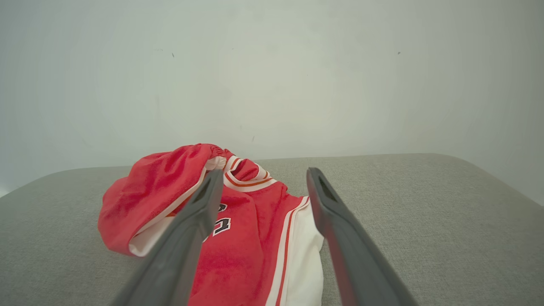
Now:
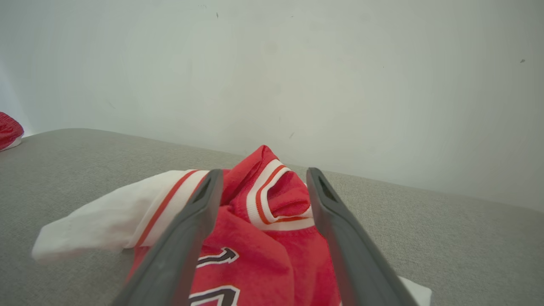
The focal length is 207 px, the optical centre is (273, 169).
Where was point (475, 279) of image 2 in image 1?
[368, 194]
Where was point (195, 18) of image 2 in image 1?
[154, 61]
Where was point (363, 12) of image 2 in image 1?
[282, 40]
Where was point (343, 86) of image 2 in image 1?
[281, 94]
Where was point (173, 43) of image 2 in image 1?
[138, 83]
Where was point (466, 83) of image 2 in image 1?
[363, 76]
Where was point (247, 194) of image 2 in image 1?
[224, 172]
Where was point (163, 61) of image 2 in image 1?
[132, 99]
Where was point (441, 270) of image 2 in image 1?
[348, 194]
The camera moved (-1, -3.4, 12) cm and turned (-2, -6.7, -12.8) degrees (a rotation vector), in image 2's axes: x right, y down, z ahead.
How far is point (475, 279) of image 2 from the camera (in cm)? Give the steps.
In image 1: (368, 194)
Lens distortion: too large to triangulate
Depth by eye ≈ 17.1 cm
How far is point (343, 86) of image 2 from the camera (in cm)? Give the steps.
In image 1: (281, 94)
Lens distortion: small
Without the rotation = (281, 94) rotated by (2, 6.7, 12.8) degrees = (323, 91)
Disparity in x = 323 − 343 = -20 px
Pixels from centre = 323 − 273 = 50 px
Depth = (focal length × move right − pixels from centre × move ahead) ÷ disparity = (207 × (-1) − 50 × 12) ÷ (-20) = (-207 − 600) ÷ (-20) = -807 ÷ (-20) = 40.4 cm
